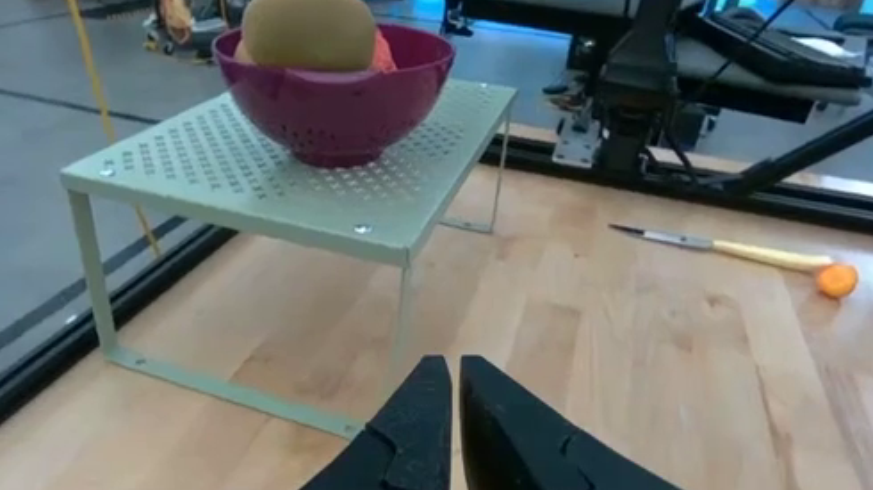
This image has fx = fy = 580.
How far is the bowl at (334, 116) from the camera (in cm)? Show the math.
Real span ~ 12.0 cm
Edge pixels: (233, 99), (438, 94)
Span in the image = sqrt((438 - 233)**2 + (99 - 94)**2) = 205 px
Depth = focal length * real span / span in the image = 580 * 12.0 / 205 = 34.0 cm
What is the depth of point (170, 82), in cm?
361.2
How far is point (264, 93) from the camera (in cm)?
31.3
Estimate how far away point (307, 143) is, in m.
0.338
